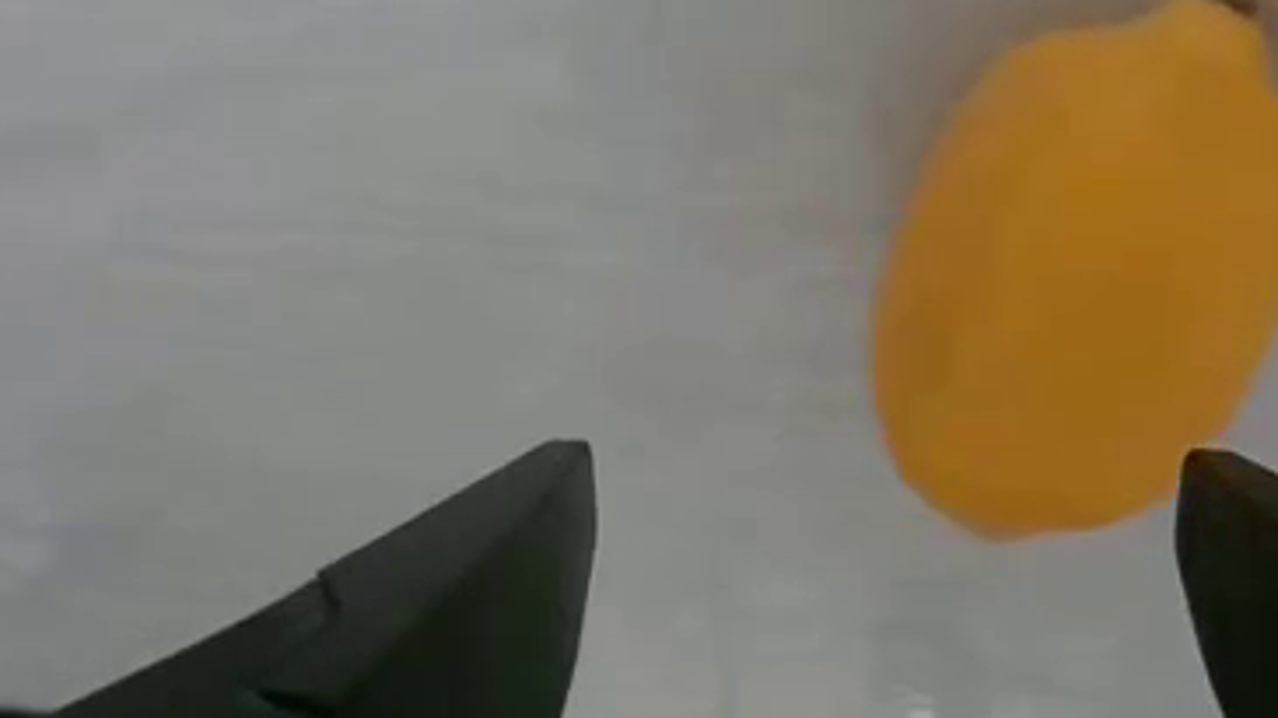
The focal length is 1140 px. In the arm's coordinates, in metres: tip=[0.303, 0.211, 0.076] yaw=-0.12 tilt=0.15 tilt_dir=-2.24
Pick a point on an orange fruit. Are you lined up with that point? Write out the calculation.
Orange fruit: pixel (1097, 267)
Going straight down, the gripper lands at: (899, 288)
Error right in the image: about 0.022 m
Error up in the image: about 0.009 m
Image right, in the arm's axes = (cos(yaw), sin(yaw)) = (cos(-0.12), sin(-0.12)) = (0.993, -0.120)
Image up, in the arm's axes = (-sin(yaw), cos(yaw)) = (0.120, 0.993)
Move = error right * image right + error up * image up = 0.022 * (0.993, -0.120) + 0.009 * (0.120, 0.993) = (0.023, 0.006) m
New position = tip + move = (0.303, 0.211) + (0.023, 0.006) = (0.326, 0.217) m
Length of the move = sqrt(0.023^2 + 0.006^2) = 0.024 m
Lined up (within 0.02 m)? 0.024 >= 0.02, so no
